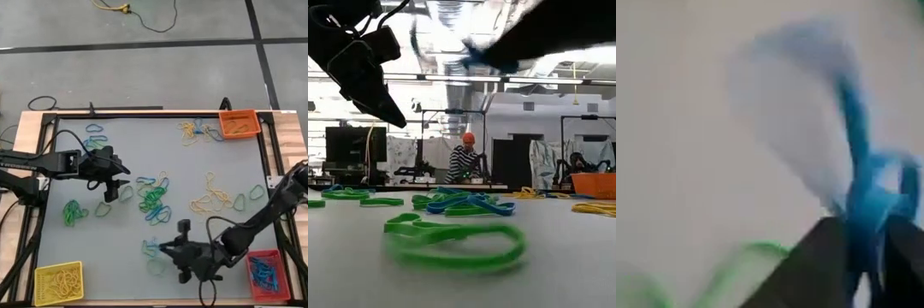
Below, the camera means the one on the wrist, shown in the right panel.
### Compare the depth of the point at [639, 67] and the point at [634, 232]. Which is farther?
The point at [639, 67].

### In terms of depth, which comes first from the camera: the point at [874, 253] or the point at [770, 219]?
The point at [874, 253].

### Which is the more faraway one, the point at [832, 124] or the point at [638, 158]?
The point at [832, 124].

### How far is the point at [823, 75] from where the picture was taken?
321mm.

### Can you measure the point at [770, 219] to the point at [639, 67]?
105mm.

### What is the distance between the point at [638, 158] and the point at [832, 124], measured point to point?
110mm.

